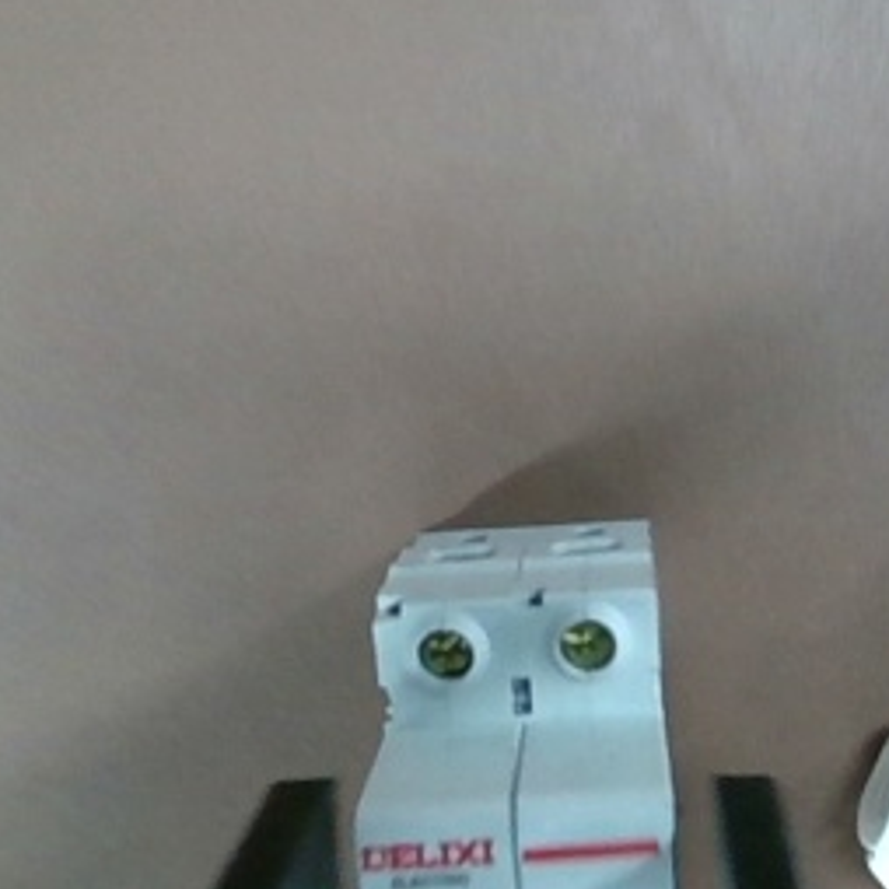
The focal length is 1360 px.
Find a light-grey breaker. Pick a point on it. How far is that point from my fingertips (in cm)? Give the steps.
Where the fingertips would meet: at (520, 845), depth ≈ 16.4 cm
Light-grey breaker: at (523, 820), depth ≈ 14.8 cm
Forward = object depth - fingertip depth = 14.8 - 16.4 = -1.6 cm
Right of the fingertips ≈ 0.1 cm
Down from the fingertips ≈ -0.8 cm
Straight-line distance = sqrt(forward^2 + right^2 + down^2) = sqrt((-1.6)^2 + 0.1^2 + (-0.8)^2) = 1.8 cm
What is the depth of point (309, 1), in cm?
19.9
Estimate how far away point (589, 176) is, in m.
0.202
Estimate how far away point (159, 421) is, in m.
0.207
